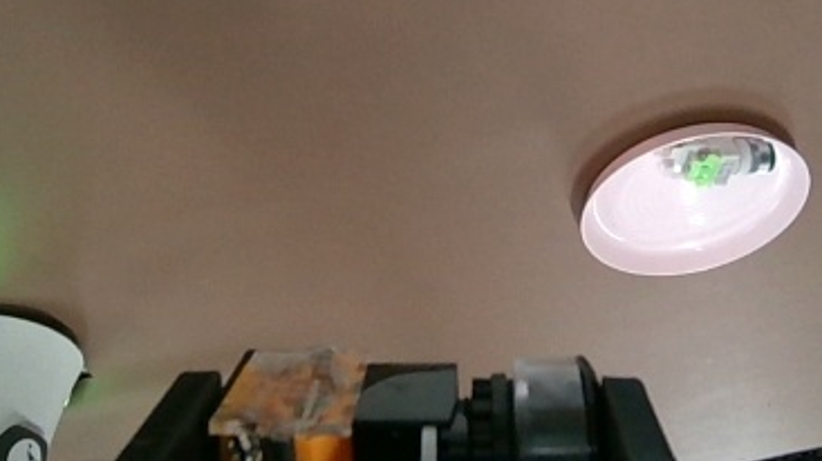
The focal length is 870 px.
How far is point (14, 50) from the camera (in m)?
0.529
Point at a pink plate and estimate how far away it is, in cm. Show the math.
Position in the image: (697, 198)
Edge pixels: (587, 200), (805, 200)
Apparent size = 805 - 587 = 218 px
True size ≈ 18.0 cm
Distance from the camera = focal length * true size / apparent size = 870 * 18.0 / 218 = 71.8 cm
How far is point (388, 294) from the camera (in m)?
0.772
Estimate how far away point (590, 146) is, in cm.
65.4
